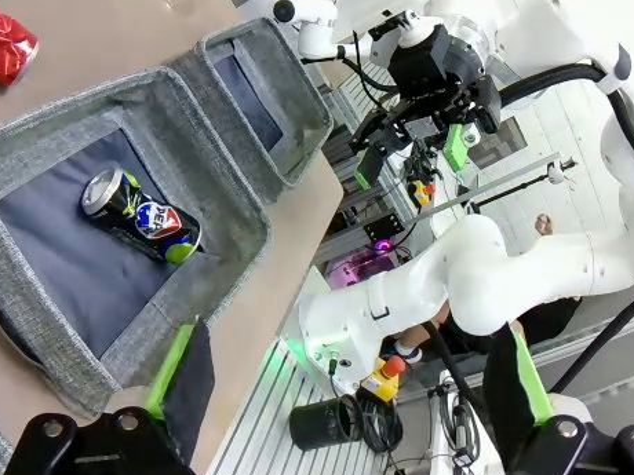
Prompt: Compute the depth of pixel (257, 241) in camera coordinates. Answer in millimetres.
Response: I'd say 544 mm.

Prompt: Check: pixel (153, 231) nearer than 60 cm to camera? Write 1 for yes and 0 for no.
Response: 1

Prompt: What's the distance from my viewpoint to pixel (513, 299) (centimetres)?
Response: 72.7 cm, roughly.

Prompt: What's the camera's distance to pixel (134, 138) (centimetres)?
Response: Maybe 51.5 cm.

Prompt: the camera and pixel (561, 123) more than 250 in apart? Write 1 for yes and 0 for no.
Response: 0

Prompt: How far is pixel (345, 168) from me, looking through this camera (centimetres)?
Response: It's about 200.6 cm away.

